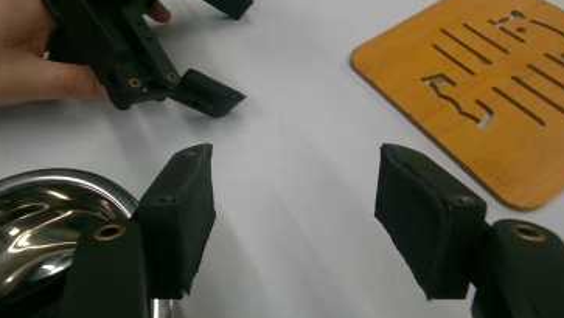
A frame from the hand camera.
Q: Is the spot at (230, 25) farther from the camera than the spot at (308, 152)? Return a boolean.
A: true
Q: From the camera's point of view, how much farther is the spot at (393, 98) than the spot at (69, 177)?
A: 4.9 cm
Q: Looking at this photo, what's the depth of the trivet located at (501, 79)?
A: 20.9 cm
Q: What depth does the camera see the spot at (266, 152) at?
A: 20.2 cm
